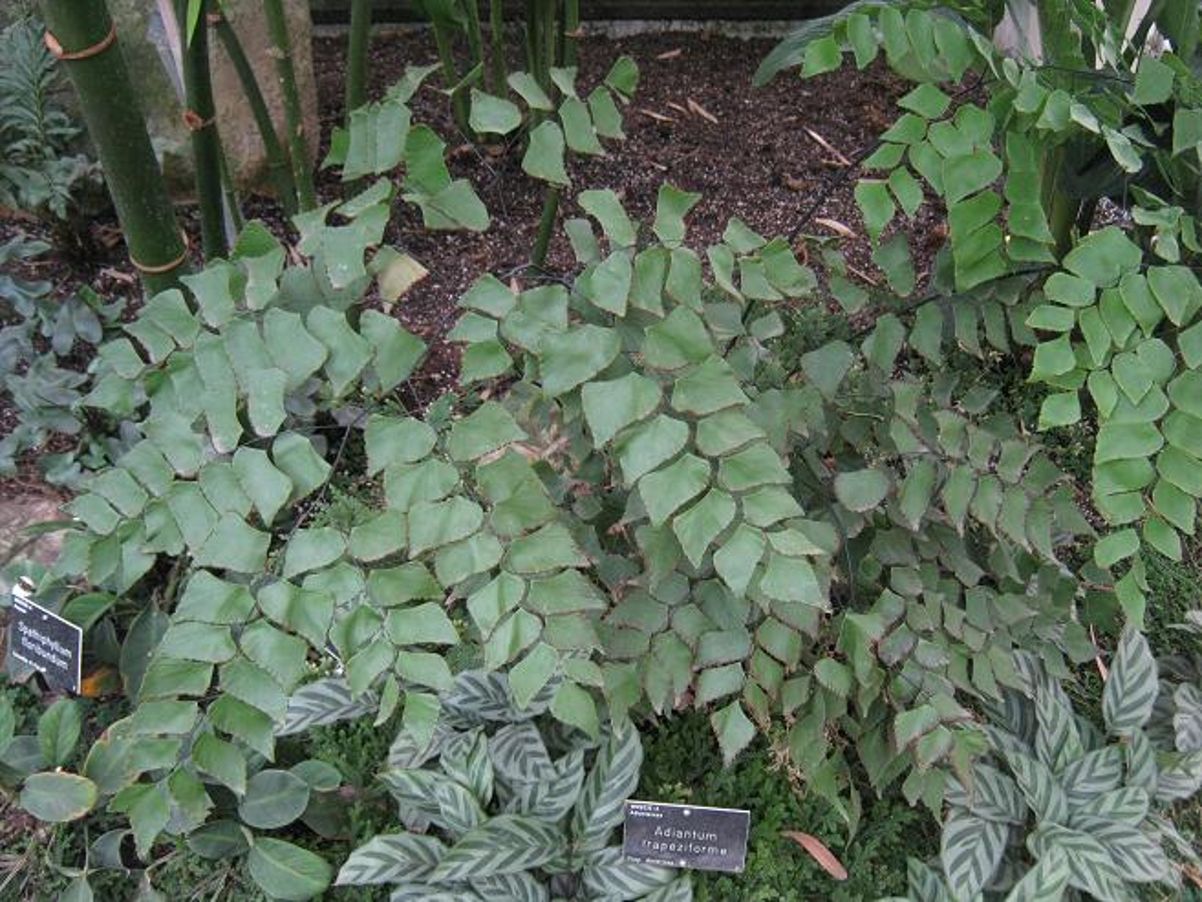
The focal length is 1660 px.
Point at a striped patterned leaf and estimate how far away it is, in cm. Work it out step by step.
Location: (500, 848)
Endpoints: (434, 871), (562, 833)
Size in pixels = √((562 - 434)² + (871 - 833)²) = 134 px
Real size ≈ 11.0 cm
Depth = focal length · real size / size in pixels = 1660 · 11.0 / 134 = 136.3 cm
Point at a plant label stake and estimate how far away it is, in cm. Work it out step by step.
Location: (686, 837)
Endpoints: (624, 829), (745, 842)
Size in pixels = √((745 - 624)² + (842 - 829)²) = 122 px
Real size ≈ 10.2 cm
Depth = focal length · real size / size in pixels = 1660 · 10.2 / 122 = 138.8 cm
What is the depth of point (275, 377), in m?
1.16
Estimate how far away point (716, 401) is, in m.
1.13
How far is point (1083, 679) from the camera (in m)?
1.66
